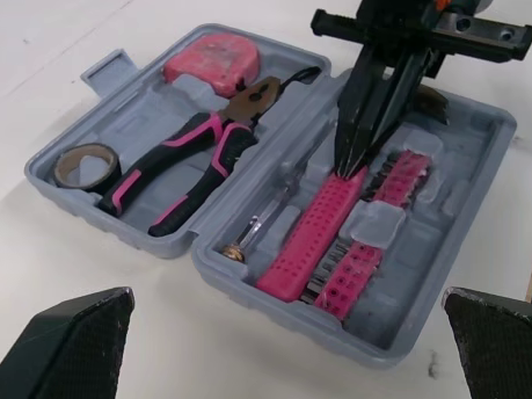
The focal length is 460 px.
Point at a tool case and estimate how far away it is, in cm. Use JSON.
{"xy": [435, 259], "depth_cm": 23.8}
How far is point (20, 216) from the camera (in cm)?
28.1
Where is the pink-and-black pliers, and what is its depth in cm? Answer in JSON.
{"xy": [155, 162], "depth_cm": 28.5}
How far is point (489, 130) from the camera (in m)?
0.295
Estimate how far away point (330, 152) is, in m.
0.284
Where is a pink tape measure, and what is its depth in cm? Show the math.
Position in the image: (211, 62)
Edges: (179, 52), (257, 73)
Size in the image = sqrt((257 - 179)^2 + (73 - 52)^2) = 81 px
True size ≈ 6.4 cm
Depth = focal length * true size / size in the image = 460 * 6.4 / 81 = 36.3 cm
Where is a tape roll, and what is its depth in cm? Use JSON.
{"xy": [87, 165], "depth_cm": 29.5}
